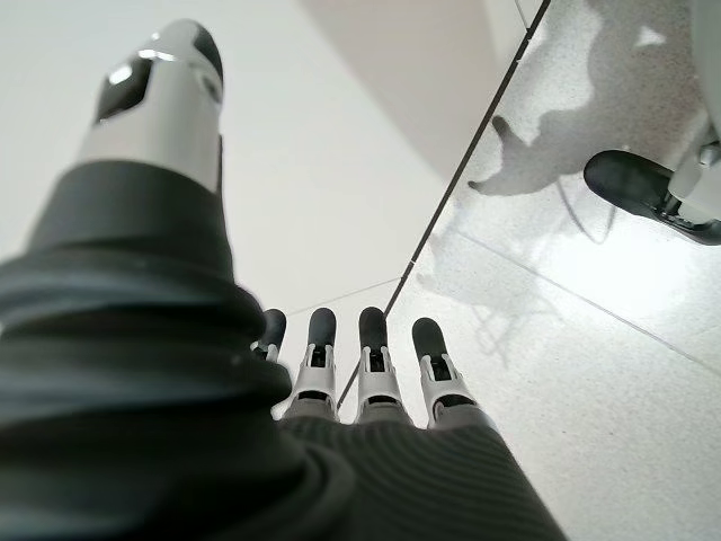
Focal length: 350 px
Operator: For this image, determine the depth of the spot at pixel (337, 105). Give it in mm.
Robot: I'd say 306 millimeters.
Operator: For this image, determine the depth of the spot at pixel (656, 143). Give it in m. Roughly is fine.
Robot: Estimated at 0.52 meters.
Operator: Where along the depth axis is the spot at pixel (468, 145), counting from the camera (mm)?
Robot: About 557 millimeters.
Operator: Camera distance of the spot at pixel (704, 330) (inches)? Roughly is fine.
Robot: Somewhere near 20 inches.
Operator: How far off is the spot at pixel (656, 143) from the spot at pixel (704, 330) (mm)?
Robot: roughly 276 millimeters
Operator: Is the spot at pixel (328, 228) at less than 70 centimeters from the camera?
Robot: yes
